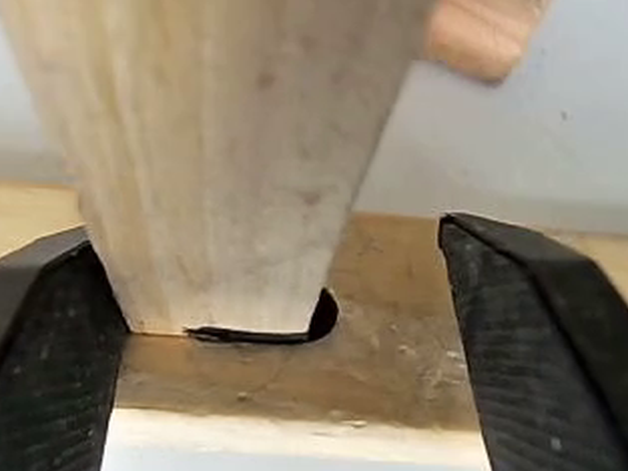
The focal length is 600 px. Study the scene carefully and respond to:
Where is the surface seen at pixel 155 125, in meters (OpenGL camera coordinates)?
(-0.013, 0.009, -0.050)

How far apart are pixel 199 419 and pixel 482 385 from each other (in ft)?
0.133

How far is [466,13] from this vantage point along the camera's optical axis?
12.7 centimetres

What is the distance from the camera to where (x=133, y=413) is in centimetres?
8.9

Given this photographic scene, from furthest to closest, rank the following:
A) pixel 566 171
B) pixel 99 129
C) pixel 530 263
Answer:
pixel 566 171
pixel 530 263
pixel 99 129

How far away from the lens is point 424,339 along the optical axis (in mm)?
96

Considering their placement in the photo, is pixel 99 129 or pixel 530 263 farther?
pixel 530 263

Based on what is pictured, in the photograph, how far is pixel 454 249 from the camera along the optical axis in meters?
0.093

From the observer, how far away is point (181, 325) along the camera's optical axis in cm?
8.8

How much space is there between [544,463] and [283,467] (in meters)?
0.047

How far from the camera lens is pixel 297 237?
0.065m

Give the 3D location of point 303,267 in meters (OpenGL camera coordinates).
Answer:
(-0.001, -0.004, -0.072)

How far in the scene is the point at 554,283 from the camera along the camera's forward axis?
0.234 feet

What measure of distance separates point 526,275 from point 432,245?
0.110ft

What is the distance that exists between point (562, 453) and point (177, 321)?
50mm

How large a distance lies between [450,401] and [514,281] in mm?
26

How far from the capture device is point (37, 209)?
0.099m

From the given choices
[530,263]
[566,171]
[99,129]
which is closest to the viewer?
[99,129]

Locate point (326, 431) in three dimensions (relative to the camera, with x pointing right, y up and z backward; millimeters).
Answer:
(2, -29, -93)

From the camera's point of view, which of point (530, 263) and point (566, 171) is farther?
point (566, 171)

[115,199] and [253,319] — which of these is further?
[253,319]

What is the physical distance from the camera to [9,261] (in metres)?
0.071
